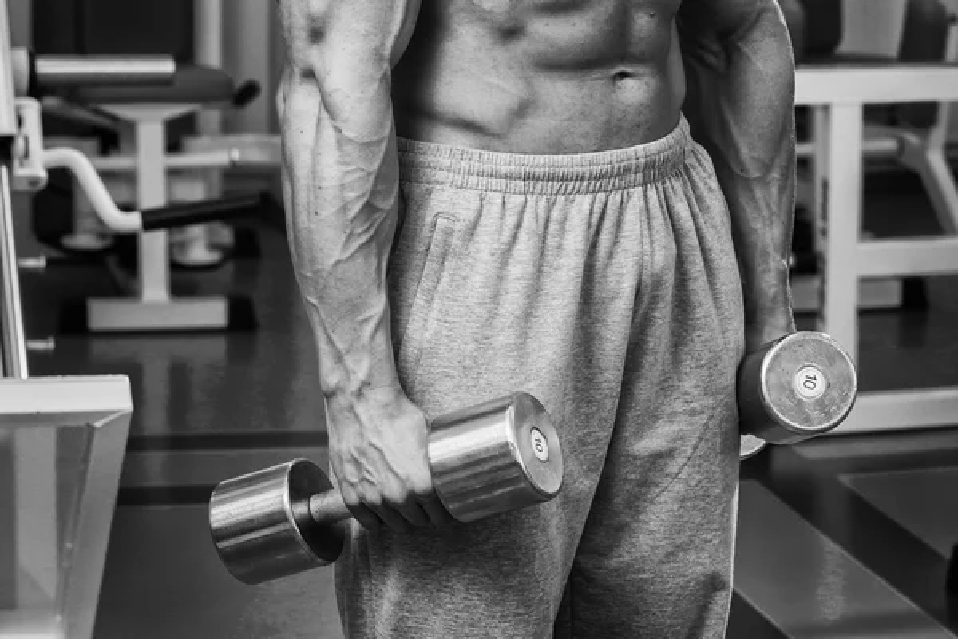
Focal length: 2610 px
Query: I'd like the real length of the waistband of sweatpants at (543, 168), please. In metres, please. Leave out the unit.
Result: 0.27
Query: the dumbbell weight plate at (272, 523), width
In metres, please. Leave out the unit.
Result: 0.10
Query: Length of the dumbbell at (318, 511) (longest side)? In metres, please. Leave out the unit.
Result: 0.33
